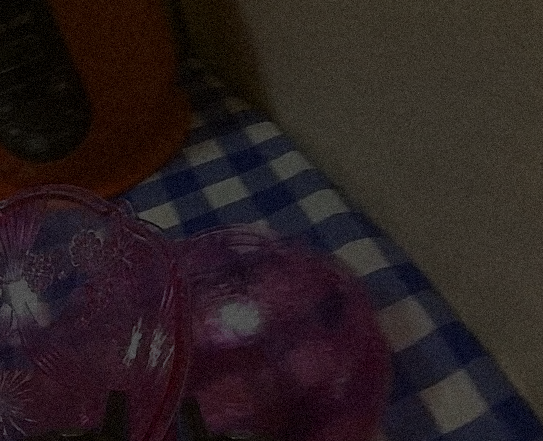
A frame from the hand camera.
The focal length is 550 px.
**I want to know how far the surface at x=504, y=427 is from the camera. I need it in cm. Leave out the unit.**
25

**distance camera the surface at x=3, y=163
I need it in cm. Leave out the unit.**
39

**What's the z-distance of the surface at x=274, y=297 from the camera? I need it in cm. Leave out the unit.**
30

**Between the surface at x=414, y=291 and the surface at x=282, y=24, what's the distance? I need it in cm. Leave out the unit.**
21

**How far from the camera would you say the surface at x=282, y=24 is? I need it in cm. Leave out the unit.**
39

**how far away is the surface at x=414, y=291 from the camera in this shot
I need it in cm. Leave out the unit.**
33

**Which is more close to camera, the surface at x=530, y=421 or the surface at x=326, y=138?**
surface at x=530, y=421

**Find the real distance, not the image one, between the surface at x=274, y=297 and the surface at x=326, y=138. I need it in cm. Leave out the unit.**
16

